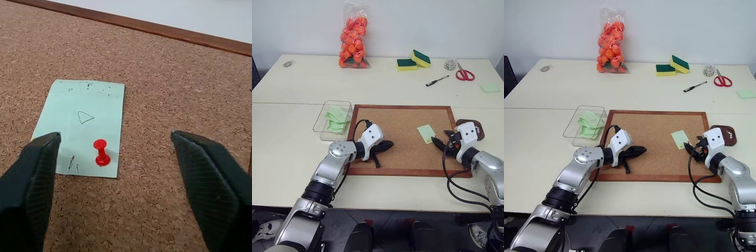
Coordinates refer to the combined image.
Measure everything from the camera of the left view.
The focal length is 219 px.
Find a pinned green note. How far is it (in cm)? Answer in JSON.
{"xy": [81, 127], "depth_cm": 13.0}
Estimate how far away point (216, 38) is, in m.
0.193
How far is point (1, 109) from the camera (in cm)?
14.2
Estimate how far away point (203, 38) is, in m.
0.194
